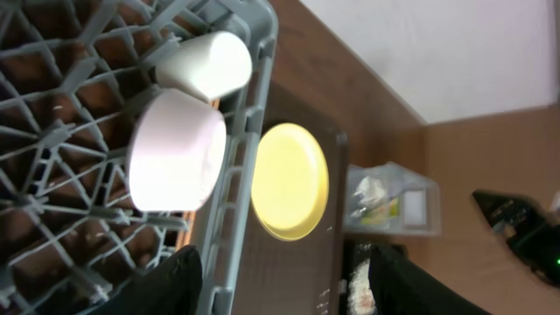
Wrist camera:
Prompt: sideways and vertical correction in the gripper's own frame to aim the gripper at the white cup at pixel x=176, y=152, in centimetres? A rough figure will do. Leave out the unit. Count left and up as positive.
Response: 8, -2

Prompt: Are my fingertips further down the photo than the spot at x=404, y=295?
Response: no

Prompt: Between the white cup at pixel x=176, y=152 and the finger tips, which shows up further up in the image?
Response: the white cup at pixel x=176, y=152

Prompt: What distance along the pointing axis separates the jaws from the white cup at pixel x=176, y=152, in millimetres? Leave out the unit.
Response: 132

